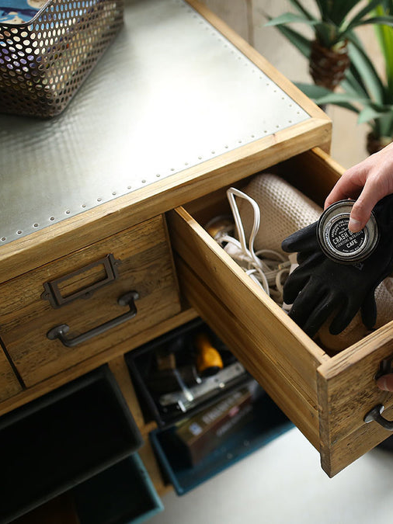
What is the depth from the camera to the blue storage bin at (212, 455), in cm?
134.3
